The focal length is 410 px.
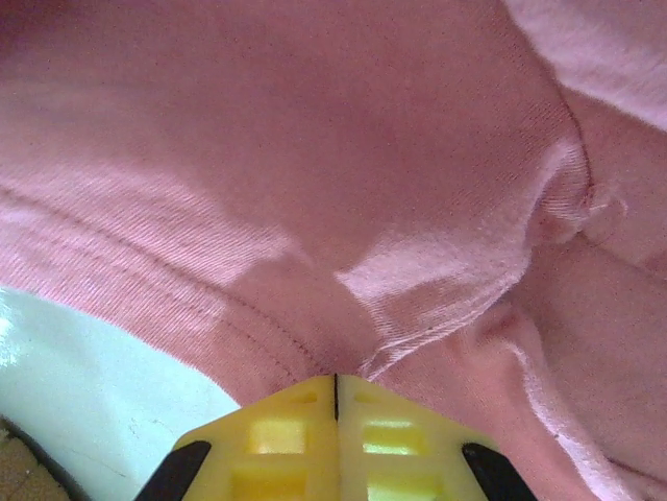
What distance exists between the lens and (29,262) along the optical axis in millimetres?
112

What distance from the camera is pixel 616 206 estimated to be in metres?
0.10

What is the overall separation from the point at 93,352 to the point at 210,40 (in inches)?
5.57

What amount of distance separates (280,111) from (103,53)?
0.05 m

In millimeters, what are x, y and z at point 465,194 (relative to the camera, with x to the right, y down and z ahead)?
(31, -13, 93)

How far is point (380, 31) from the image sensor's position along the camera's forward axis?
9.2 centimetres

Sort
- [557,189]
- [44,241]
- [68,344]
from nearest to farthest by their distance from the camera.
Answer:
[557,189], [44,241], [68,344]

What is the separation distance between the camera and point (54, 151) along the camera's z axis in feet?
0.35

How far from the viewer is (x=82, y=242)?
0.11 m

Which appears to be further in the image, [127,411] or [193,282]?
[127,411]

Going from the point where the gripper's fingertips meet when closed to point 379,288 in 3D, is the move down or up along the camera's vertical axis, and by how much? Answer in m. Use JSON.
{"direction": "up", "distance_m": 0.024}

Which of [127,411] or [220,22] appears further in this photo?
[127,411]

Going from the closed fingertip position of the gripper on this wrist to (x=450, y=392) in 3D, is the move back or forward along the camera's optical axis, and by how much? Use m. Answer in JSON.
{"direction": "forward", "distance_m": 0.024}

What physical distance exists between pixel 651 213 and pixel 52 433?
0.27m

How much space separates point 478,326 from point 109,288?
9.8cm

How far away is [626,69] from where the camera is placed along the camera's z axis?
74 mm

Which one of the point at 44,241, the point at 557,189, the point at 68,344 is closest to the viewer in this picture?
the point at 557,189

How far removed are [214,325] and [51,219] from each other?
0.05 m

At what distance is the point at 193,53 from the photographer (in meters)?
0.10

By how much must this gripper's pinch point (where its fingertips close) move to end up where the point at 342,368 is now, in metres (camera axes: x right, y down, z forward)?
(0.002, -0.001, 0.019)

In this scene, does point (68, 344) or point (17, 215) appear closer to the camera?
point (17, 215)

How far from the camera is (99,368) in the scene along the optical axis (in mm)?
178

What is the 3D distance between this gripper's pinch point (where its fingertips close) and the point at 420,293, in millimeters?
31

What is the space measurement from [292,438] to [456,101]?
7.8 centimetres

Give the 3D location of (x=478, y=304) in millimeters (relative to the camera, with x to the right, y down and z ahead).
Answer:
(35, 13, 98)

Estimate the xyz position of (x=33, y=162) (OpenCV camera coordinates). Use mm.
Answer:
(-80, -24, 109)

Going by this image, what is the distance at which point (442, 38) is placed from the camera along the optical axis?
0.293ft
